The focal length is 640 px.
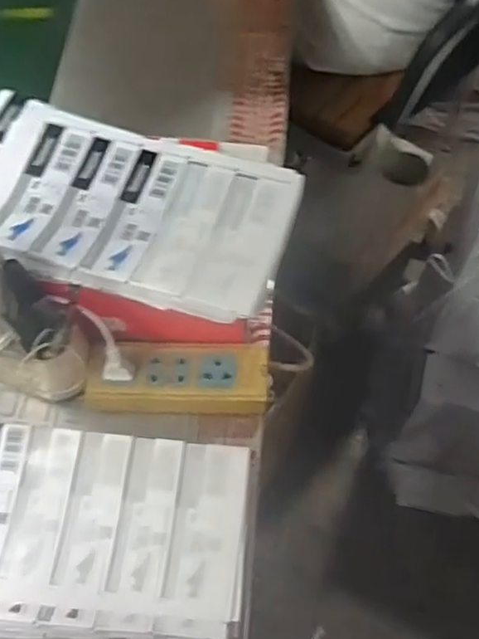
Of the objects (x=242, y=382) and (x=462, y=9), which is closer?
(x=242, y=382)

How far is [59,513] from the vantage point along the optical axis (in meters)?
0.490

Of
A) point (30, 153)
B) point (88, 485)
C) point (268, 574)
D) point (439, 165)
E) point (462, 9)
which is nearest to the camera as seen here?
point (88, 485)

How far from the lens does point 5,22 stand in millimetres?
887

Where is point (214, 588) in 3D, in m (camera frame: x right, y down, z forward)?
(-0.019, 0.203, 0.458)

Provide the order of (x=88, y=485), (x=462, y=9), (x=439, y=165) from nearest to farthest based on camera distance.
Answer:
1. (x=88, y=485)
2. (x=462, y=9)
3. (x=439, y=165)

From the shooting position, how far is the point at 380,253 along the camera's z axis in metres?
1.351

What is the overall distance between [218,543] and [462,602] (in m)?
0.868

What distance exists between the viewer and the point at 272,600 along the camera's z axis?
114.0cm

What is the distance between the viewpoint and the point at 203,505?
1.615 ft

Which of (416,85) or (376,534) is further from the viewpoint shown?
(376,534)

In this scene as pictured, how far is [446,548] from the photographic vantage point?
3.802 ft

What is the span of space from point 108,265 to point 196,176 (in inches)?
4.35

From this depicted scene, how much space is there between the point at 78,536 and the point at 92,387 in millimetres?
124

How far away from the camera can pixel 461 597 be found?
114.6 centimetres

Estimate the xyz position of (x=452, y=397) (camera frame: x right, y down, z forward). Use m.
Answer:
(0.344, 0.128, 1.038)

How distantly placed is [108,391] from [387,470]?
0.853 meters

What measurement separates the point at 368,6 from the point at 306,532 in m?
0.878

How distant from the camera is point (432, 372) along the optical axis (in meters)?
1.028

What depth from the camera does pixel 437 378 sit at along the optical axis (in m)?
1.027

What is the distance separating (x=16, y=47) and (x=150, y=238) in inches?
20.88

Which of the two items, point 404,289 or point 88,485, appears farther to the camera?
point 404,289

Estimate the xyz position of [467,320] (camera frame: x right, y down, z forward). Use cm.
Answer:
(33.2, 0.5, 95.2)
